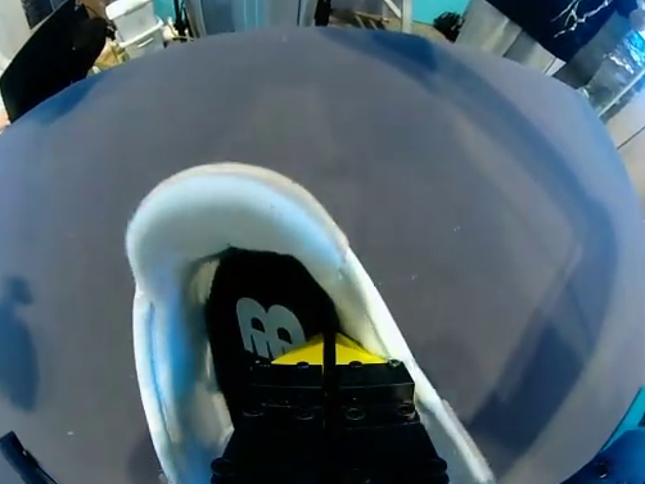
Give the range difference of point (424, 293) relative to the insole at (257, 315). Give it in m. about 0.052m
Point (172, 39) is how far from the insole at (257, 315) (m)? about 2.102m
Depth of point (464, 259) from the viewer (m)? about 0.181m
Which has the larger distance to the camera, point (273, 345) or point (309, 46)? point (309, 46)
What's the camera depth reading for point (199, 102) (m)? about 0.201m
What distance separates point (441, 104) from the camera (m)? about 0.232m
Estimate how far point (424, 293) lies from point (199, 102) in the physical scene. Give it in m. about 0.240m
